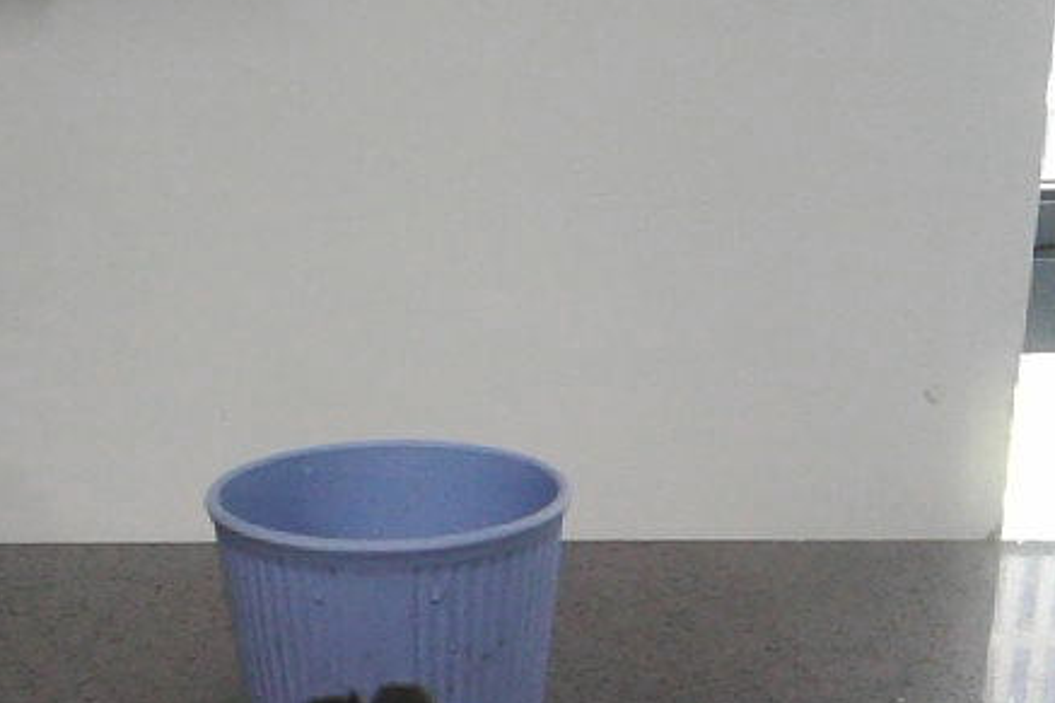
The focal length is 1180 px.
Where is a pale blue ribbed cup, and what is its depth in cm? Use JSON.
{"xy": [380, 561], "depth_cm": 22.9}
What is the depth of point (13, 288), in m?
0.54
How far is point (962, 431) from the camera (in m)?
0.52
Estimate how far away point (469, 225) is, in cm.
51.7
